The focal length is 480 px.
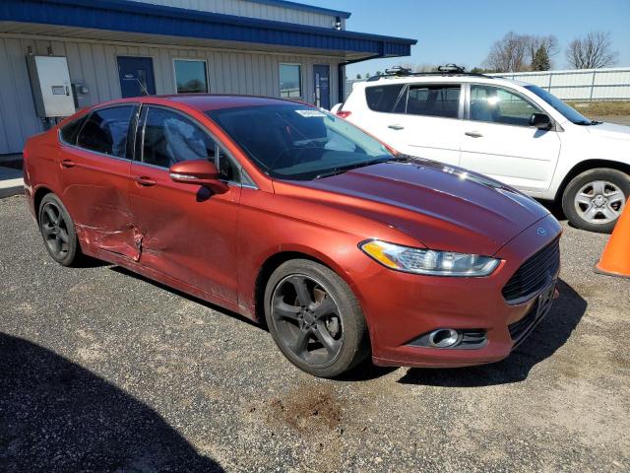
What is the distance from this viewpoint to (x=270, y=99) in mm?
4000

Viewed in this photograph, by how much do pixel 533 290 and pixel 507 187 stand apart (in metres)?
1.00

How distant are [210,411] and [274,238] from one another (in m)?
1.00

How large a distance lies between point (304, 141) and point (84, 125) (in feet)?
7.21

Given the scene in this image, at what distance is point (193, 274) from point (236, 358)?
0.67 meters

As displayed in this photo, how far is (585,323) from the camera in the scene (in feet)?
11.4

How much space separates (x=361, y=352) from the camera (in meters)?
2.62

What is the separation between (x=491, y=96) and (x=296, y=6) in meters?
12.9

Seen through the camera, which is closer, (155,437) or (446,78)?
(155,437)

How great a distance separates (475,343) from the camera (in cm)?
250

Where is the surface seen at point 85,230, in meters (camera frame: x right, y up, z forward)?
(-2.03, 0.06, 4.23)

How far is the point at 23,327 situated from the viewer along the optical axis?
3.52 meters

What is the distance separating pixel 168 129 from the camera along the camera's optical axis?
3.55 m

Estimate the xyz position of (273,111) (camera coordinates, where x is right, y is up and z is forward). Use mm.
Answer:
(-320, 952, 3668)

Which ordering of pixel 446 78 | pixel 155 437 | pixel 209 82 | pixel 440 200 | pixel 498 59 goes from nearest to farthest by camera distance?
pixel 155 437 → pixel 440 200 → pixel 446 78 → pixel 209 82 → pixel 498 59

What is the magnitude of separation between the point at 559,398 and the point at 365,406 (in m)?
1.06

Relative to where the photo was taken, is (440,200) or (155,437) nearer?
(155,437)

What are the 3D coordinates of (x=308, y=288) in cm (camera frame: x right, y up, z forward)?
(-4, -30, 275)

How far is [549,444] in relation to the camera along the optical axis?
2.28 m

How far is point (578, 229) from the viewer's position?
19.2 feet

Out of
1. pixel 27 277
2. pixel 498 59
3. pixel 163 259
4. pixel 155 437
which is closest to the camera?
pixel 155 437

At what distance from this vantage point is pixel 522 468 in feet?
7.04

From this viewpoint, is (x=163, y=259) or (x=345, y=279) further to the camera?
(x=163, y=259)
